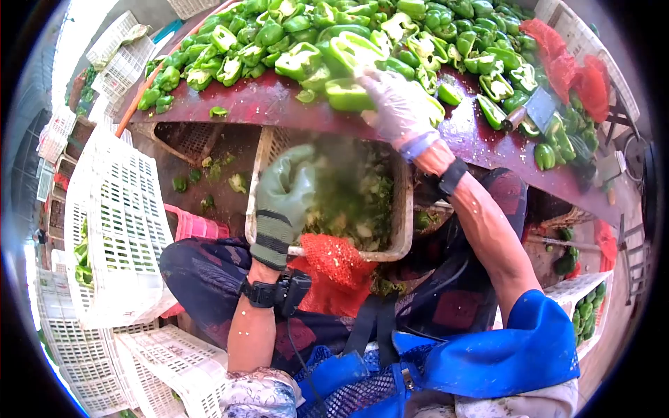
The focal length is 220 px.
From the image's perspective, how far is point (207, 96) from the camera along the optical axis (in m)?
0.49

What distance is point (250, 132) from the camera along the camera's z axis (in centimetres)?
88.4

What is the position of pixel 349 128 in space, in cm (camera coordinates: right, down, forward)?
(3.3, -13.2, 40.5)

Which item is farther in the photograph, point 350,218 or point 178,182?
point 178,182

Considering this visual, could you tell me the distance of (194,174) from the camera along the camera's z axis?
2.752 feet

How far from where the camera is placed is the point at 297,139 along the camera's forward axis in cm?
69.8

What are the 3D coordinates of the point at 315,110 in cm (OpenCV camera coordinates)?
(-3.7, -17.9, 42.2)

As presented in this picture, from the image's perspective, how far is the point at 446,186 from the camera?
0.25 meters

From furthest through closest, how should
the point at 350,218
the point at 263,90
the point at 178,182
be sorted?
the point at 178,182 → the point at 350,218 → the point at 263,90

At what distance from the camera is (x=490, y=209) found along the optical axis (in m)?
0.23

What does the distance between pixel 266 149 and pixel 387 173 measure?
0.35 m

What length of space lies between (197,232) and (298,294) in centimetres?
47.6

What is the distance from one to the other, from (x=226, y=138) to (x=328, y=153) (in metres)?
0.53

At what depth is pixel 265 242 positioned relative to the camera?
0.24 metres

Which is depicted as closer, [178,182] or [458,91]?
[458,91]

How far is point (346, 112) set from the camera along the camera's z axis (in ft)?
1.31

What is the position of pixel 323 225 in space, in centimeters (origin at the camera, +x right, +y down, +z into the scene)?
(-2.7, 8.0, 58.4)

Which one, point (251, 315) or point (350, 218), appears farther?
point (350, 218)

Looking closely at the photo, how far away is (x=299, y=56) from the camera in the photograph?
1.219 feet

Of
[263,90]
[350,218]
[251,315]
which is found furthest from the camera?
[350,218]

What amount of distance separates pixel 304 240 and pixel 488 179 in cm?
36.3

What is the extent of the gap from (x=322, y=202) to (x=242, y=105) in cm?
34.5

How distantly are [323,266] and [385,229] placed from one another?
28.6cm
